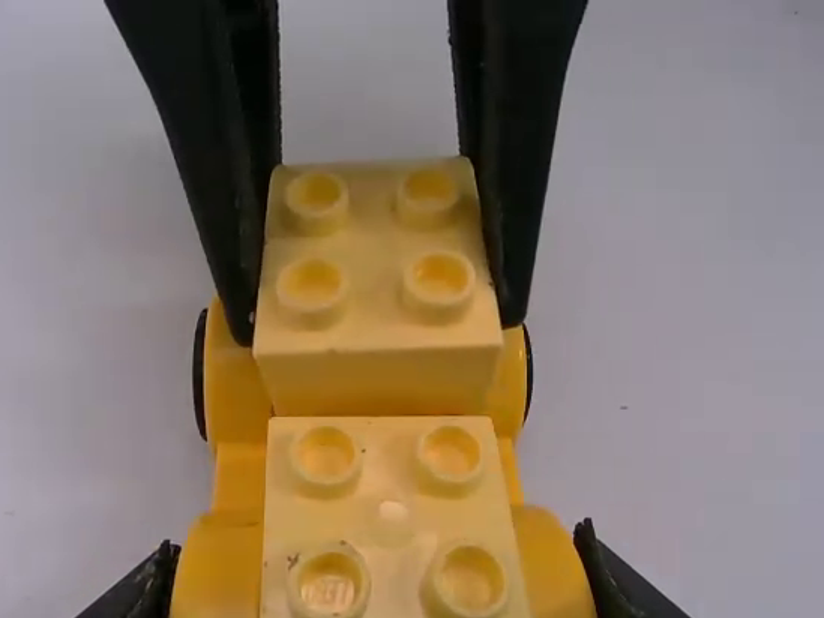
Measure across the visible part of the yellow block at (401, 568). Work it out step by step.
Real span ~ 3.1 cm
Edge pixels: (263, 568), (521, 568)
Span in pixels = 521 - 263 = 258 px
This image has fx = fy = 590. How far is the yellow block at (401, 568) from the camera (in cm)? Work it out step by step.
Distance = focal length * real span / span in pixels = 590 * 3.1 / 258 = 7.1 cm
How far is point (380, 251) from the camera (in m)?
0.086
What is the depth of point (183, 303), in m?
0.147
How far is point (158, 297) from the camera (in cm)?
14.8
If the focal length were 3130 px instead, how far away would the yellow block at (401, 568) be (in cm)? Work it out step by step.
Distance = focal length * real span / span in pixels = 3130 * 3.1 / 258 = 37.6 cm
